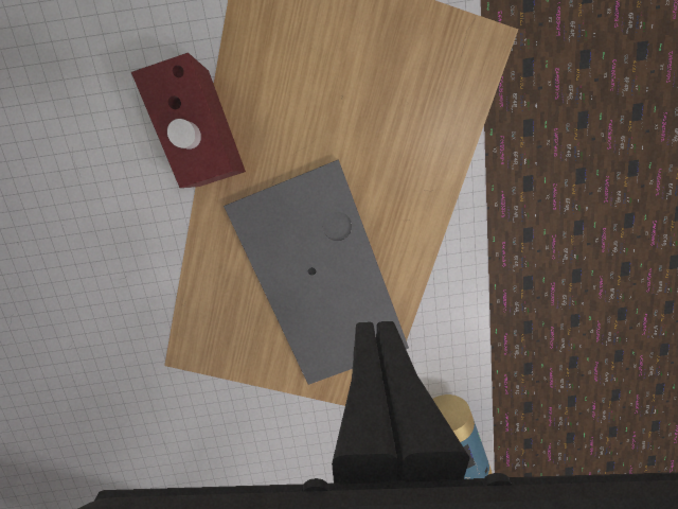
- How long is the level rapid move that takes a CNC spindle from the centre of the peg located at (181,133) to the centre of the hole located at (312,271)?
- 15 cm
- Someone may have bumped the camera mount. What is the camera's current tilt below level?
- 76°
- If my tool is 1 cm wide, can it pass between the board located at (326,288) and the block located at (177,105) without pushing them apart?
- Yes
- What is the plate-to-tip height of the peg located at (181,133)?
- 1 cm
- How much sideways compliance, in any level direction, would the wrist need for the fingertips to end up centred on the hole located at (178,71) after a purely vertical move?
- 18 cm
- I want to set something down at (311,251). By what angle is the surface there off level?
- 0°
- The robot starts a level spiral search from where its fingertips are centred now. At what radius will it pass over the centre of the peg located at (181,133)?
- 15 cm
